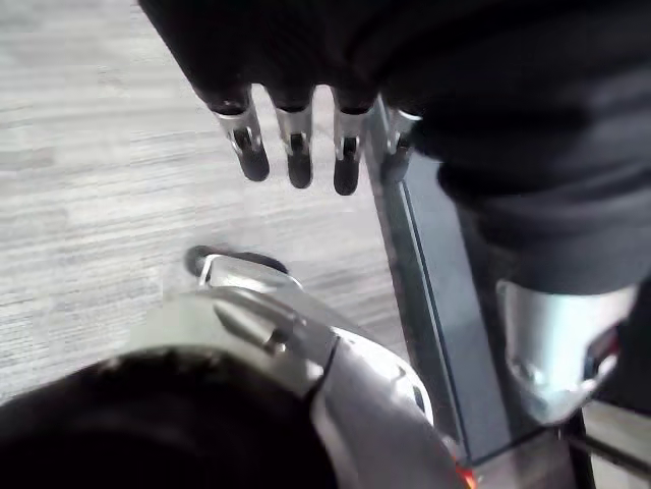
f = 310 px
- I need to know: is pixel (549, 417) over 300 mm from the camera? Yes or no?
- No
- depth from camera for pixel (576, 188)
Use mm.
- That's 62 mm.
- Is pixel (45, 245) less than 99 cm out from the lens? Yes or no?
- Yes
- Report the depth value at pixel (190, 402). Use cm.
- Somewhere near 11 cm.
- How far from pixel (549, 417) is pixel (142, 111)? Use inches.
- 27 in
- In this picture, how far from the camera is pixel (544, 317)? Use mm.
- It's about 91 mm away.
